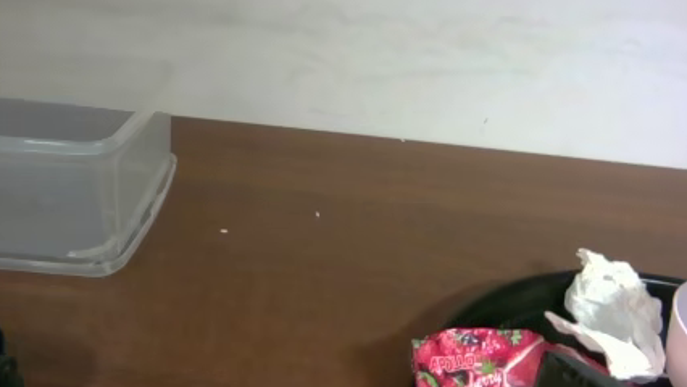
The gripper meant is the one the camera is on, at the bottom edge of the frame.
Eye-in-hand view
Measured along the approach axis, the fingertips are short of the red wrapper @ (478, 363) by 157 mm.
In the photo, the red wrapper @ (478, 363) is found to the right of the gripper.
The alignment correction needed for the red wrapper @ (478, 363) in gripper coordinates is 112 mm to the right and 145 mm down.
